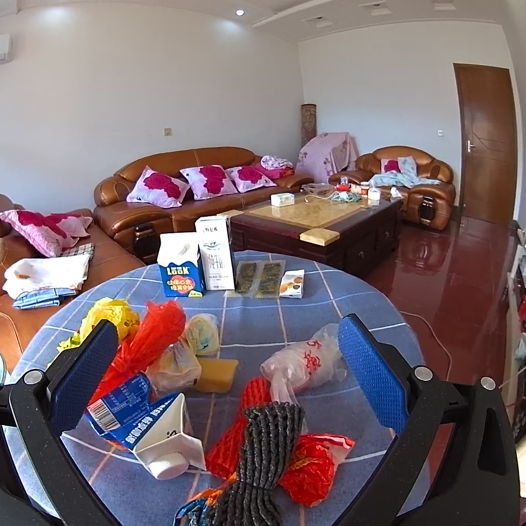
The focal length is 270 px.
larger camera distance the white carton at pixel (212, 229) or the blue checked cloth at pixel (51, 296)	The blue checked cloth.
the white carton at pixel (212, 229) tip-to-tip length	13.3 centimetres.
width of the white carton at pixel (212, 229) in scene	5.4 centimetres.
